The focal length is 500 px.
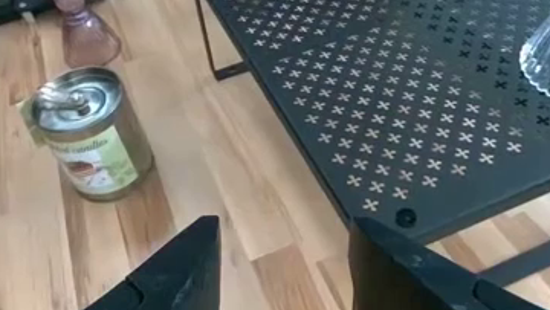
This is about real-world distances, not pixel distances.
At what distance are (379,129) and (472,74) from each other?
0.068 metres

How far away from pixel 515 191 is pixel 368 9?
16.2 cm

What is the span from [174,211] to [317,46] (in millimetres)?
184

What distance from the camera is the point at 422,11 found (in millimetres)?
329

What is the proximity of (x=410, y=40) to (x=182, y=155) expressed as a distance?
228mm

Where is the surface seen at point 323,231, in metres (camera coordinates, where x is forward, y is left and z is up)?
(0.383, -0.036, -0.058)

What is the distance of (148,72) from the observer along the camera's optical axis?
533mm

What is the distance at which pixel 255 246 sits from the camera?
14.90 inches

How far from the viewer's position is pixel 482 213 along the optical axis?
0.759 feet

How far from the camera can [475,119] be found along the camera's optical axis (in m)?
0.263

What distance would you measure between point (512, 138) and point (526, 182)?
27mm

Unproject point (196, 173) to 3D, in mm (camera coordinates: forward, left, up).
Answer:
(433, 70, -16)

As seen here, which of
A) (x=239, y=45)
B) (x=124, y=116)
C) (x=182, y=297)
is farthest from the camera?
(x=124, y=116)

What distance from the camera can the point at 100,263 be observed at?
38.1 cm

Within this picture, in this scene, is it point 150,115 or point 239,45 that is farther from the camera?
point 150,115

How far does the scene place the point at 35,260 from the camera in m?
0.387

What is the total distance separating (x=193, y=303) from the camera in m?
0.074

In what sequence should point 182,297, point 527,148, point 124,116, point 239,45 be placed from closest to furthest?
point 182,297 → point 527,148 → point 239,45 → point 124,116

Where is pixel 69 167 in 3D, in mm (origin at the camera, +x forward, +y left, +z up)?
(390, 166, -10)

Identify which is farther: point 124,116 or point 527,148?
point 124,116

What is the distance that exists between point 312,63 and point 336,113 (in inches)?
1.81

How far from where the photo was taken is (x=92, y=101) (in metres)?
0.382

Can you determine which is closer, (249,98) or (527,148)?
(527,148)
